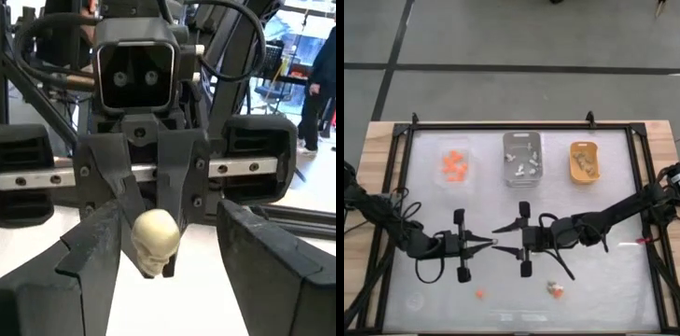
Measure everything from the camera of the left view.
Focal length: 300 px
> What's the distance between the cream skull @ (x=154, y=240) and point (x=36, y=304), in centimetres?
7 cm
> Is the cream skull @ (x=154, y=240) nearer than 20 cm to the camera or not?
Yes
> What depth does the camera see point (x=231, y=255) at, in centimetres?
9 cm
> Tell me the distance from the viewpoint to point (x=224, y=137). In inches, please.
8 in
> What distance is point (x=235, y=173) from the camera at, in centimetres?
19 cm
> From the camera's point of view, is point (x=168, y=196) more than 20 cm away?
No
